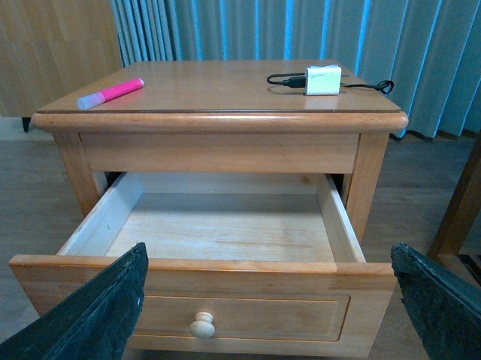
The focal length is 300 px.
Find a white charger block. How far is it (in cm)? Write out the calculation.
Position in the image: (323, 79)
Edges: (306, 79), (340, 79)
Size in the image = 340 - 306 = 34 px
Actual size ~ 4.8 cm
Distance from the camera = focal length * actual size / size in the image = 300 * 4.8 / 34 = 42.4 cm
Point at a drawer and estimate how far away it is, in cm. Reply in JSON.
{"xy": [258, 251], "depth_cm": 44.4}
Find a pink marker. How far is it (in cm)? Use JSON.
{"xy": [104, 95], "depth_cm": 41.0}
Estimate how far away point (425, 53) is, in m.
1.302
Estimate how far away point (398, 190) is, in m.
1.080
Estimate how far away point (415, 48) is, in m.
1.310
